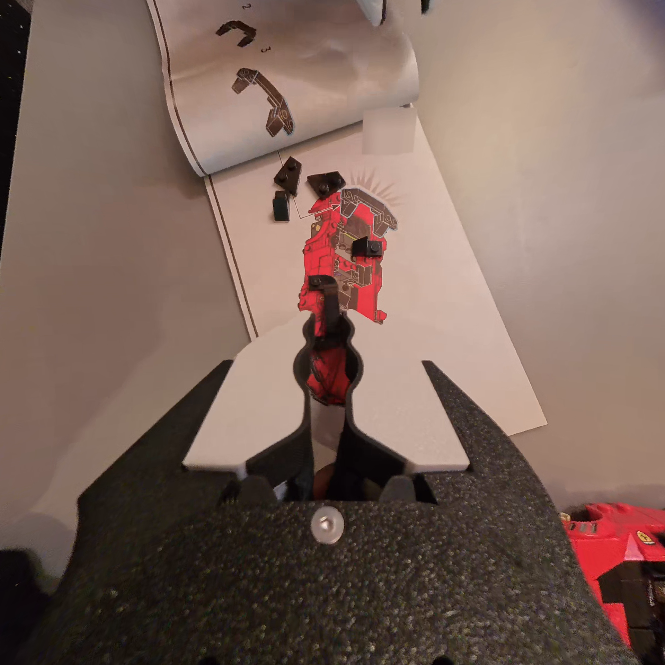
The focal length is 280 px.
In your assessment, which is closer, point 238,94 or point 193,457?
point 193,457

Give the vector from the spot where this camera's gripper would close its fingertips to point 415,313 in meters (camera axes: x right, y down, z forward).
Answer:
(0.045, -0.001, 0.002)

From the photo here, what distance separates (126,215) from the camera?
0.17 m

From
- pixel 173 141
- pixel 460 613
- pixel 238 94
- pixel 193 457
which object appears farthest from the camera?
pixel 173 141

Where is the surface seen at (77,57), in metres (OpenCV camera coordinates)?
(-0.165, -0.179, 0.181)

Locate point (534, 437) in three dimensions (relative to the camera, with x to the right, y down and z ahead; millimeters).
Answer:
(97, 51, 135)

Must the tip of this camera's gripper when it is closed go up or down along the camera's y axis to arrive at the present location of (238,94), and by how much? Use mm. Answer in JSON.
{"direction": "up", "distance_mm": 112}

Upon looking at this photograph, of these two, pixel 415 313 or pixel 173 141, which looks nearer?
pixel 415 313

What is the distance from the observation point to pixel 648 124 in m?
0.15

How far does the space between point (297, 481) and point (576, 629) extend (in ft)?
0.38

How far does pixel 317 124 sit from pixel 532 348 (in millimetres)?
161

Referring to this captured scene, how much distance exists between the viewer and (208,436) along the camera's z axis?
0.07 metres

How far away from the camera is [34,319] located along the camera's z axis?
16.1cm

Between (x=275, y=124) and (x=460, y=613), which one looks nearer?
(x=460, y=613)

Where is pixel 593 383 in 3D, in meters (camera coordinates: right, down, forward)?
(0.127, 0.025, 0.136)

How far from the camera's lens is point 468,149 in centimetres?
15.5

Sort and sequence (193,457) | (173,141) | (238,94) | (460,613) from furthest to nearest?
(173,141)
(238,94)
(193,457)
(460,613)

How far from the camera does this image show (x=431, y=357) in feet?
0.47

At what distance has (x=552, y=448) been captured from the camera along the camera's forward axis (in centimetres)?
13.3

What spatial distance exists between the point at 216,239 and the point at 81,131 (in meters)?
0.12

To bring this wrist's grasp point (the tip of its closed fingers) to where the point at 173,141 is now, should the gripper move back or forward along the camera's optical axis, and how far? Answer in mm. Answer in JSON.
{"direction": "forward", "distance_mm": 24}

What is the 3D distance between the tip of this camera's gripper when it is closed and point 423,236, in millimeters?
67

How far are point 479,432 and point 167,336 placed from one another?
0.15 m

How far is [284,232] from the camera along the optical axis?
0.513ft

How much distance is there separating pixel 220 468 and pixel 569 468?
0.516 ft

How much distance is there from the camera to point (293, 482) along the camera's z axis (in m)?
0.14

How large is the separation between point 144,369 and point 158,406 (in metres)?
0.02
